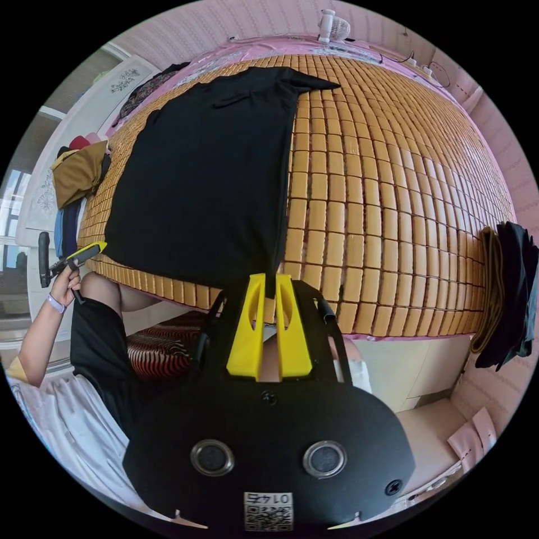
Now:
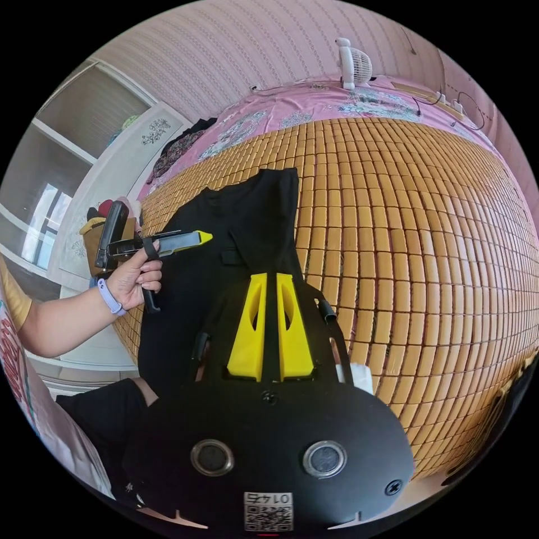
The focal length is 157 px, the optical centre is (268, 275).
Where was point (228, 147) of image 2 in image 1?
[204, 73]
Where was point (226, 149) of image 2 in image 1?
[202, 75]
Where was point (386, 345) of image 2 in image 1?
[340, 136]
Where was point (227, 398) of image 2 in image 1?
on the gripper
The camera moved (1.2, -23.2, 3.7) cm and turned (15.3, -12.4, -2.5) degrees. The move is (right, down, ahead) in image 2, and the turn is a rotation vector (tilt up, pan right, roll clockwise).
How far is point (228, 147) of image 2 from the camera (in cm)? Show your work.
In image 1: (204, 73)
Lens distortion: too large to triangulate
Depth by eye ≈ 47.9 cm
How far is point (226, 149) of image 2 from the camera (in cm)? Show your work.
In image 1: (202, 75)
Lens distortion: too large to triangulate
Depth by eye ≈ 47.7 cm
